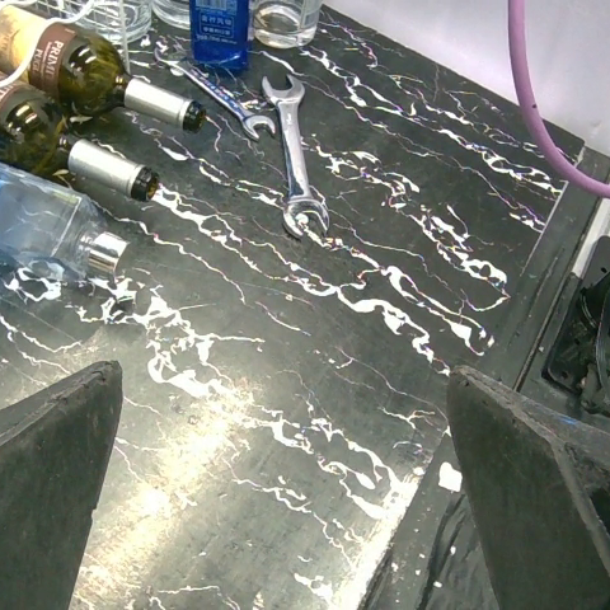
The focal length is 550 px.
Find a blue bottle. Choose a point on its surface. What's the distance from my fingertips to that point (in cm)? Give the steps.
Where the fingertips would meet: pixel (282, 375), depth ≈ 14.9 cm
Blue bottle: pixel (224, 38), depth ≈ 57.2 cm
Ahead = object depth - fingertip depth = 57.2 - 14.9 = 42.3 cm
Right of the fingertips ≈ -6.8 cm
Down from the fingertips ≈ -30.2 cm
Total distance = √(ahead² + right² + down²) = √(42.3² + (-6.8)² + (-30.2)²) = 52.4 cm
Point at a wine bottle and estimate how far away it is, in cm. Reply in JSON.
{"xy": [78, 70], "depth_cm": 47.8}
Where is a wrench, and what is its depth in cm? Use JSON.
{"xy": [303, 206], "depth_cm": 51.7}
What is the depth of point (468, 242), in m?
0.536
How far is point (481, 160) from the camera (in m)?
0.602
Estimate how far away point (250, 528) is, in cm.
36.5
